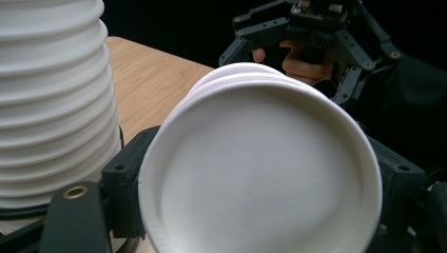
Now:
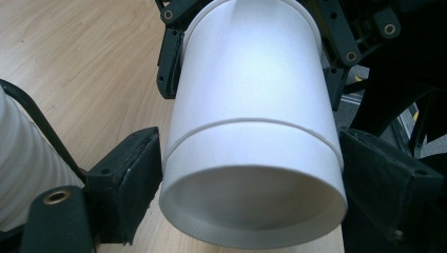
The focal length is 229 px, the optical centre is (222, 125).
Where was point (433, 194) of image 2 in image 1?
on the gripper
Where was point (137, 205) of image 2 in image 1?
on the gripper
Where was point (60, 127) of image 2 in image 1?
hidden
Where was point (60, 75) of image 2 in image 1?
[120, 114]
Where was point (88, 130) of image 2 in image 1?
hidden
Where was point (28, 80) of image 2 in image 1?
hidden
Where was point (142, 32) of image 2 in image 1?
[187, 89]
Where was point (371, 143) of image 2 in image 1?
on the gripper
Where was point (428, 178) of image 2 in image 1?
on the gripper
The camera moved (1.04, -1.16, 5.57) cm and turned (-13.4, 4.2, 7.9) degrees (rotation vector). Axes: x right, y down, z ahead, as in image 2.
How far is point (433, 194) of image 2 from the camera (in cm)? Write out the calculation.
In image 1: it moves with the camera, so can't triangulate
Depth by eye ≈ 5.9 cm
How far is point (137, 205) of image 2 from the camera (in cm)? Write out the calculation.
In image 1: it moves with the camera, so can't triangulate
Depth by eye ≈ 7.2 cm
